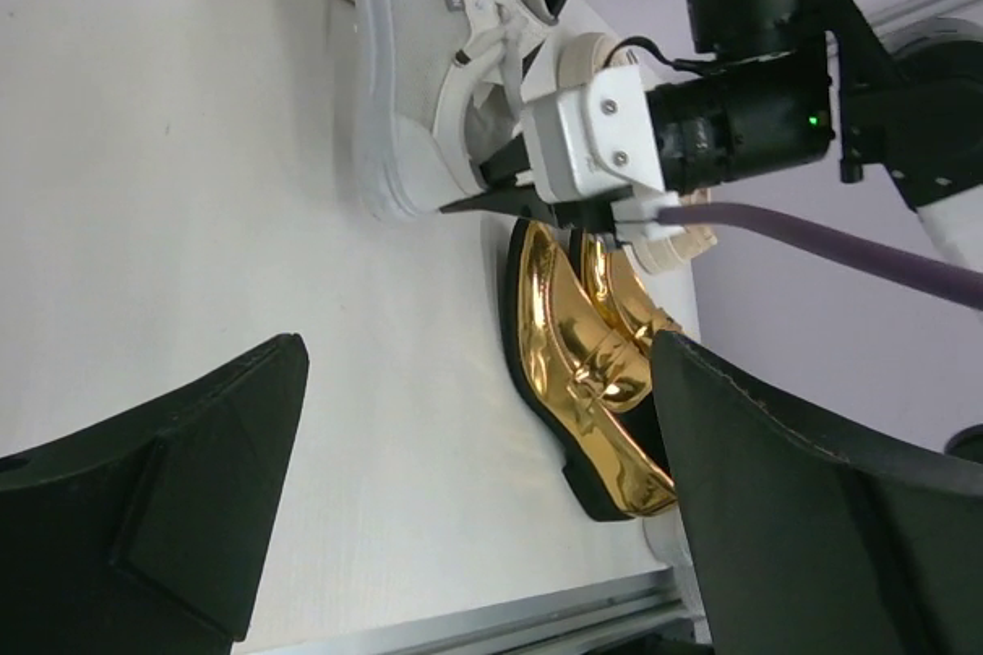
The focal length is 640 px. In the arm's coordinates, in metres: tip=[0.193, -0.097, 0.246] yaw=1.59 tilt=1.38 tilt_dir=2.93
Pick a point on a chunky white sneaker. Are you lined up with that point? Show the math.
Chunky white sneaker: at (448, 29)
Going straight down, the gripper lands at: (97, 437)
Error right in the image ~ 0.088 m
Error up in the image ~ 0.220 m
Image right, in the arm's axes = (cos(yaw), sin(yaw)) = (cos(1.59), sin(1.59)) = (-0.019, 1.000)
Image up, in the arm's axes = (-sin(yaw), cos(yaw)) = (-1.000, -0.019)
Move = error right * image right + error up * image up = 0.088 * (-0.019, 1.000) + 0.220 * (-1.000, -0.019) = (-0.222, 0.084) m
Goal = tip + move = (0.193, -0.097) + (-0.222, 0.084) = (-0.029, -0.013) m
Length of the move = sqrt((-0.222)**2 + 0.084**2) = 0.237 m
Lined up (within 0.02 m)? 0.237 >= 0.02, so no
